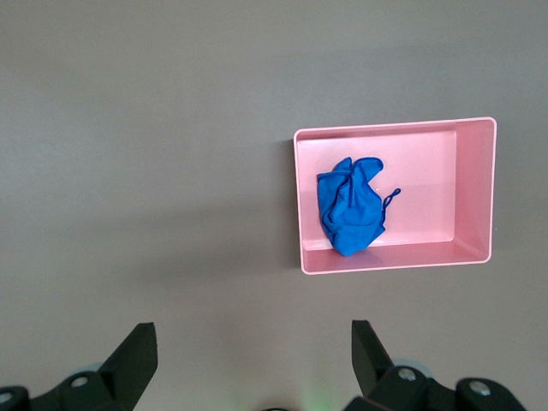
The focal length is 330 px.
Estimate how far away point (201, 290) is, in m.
0.67
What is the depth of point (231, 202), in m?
0.63
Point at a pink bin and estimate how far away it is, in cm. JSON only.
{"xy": [479, 257], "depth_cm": 56.0}
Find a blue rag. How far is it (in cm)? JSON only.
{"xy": [351, 205], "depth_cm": 60.3}
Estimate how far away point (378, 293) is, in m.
0.66
